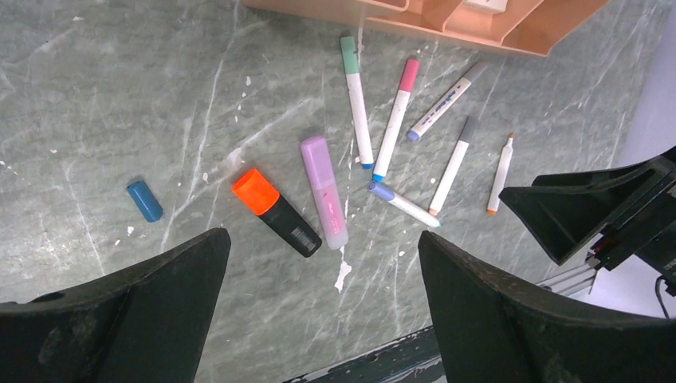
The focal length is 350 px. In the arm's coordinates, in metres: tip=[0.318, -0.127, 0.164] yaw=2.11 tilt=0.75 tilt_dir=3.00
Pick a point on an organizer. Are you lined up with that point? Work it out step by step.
Organizer: at (528, 31)
Spot straight below the gripper: (231, 160)
Gap right in the picture ≈ 0.333 m
Gap up in the picture ≈ 0.117 m
Picture right, in the arm's axes = (cos(yaw), sin(yaw)) = (cos(2.11), sin(2.11)) = (-0.513, 0.858)
Picture up, in the arm's axes = (-sin(yaw), cos(yaw)) = (-0.858, -0.513)
Move = gap right × picture right + gap up × picture up = 0.333 × (-0.513, 0.858) + 0.117 × (-0.858, -0.513) = (-0.271, 0.226) m
Target = tip + move = (0.318, -0.127) + (-0.271, 0.226) = (0.047, 0.099) m
Length of the move = √((-0.271)² + 0.226²) = 0.353 m
Lined up (within 0.02 m)? 0.353 ≥ 0.02, so no
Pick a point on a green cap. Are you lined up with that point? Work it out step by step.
Green cap: at (348, 45)
Spot straight below the gripper: (231, 160)
Gap right in the picture ≈ 0.102 m
Gap up in the picture ≈ 0.091 m
Picture right, in the arm's axes = (cos(yaw), sin(yaw)) = (cos(2.11), sin(2.11)) = (-0.513, 0.858)
Picture up, in the arm's axes = (-sin(yaw), cos(yaw)) = (-0.858, -0.513)
Move = gap right × picture right + gap up × picture up = 0.102 × (-0.513, 0.858) + 0.091 × (-0.858, -0.513) = (-0.130, 0.041) m
Target = tip + move = (0.318, -0.127) + (-0.130, 0.041) = (0.188, -0.086) m
Length of the move = √((-0.130)² + 0.041²) = 0.136 m
Lined up (within 0.02 m)? 0.136 ≥ 0.02, so no
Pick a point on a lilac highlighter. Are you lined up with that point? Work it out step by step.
Lilac highlighter: at (313, 147)
Spot straight below the gripper: (231, 160)
Gap right in the picture ≈ 0.064 m
Gap up in the picture ≈ 0.008 m
Picture right, in the arm's axes = (cos(yaw), sin(yaw)) = (cos(2.11), sin(2.11)) = (-0.513, 0.858)
Picture up, in the arm's axes = (-sin(yaw), cos(yaw)) = (-0.858, -0.513)
Move = gap right × picture right + gap up × picture up = 0.064 × (-0.513, 0.858) + 0.008 × (-0.858, -0.513) = (-0.040, 0.051) m
Target = tip + move = (0.318, -0.127) + (-0.040, 0.051) = (0.278, -0.076) m
Length of the move = √((-0.040)² + 0.051²) = 0.065 m
Lined up (within 0.02 m)? 0.065 ≥ 0.02, so no
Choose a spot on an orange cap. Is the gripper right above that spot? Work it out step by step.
Orange cap: at (254, 191)
Spot straight below the gripper: (231, 160)
Gap right in the picture ≈ 0.012 m
Gap up in the picture ≈ -0.023 m
Picture right, in the arm's axes = (cos(yaw), sin(yaw)) = (cos(2.11), sin(2.11)) = (-0.513, 0.858)
Picture up, in the arm's axes = (-sin(yaw), cos(yaw)) = (-0.858, -0.513)
Move = gap right × picture right + gap up × picture up = 0.012 × (-0.513, 0.858) + (-0.023) × (-0.858, -0.513) = (0.014, 0.022) m
Target = tip + move = (0.318, -0.127) + (0.014, 0.022) = (0.332, -0.105) m
Length of the move = √(0.014² + 0.022²) = 0.026 m
Lined up (within 0.02 m)? 0.026 ≥ 0.02, so no
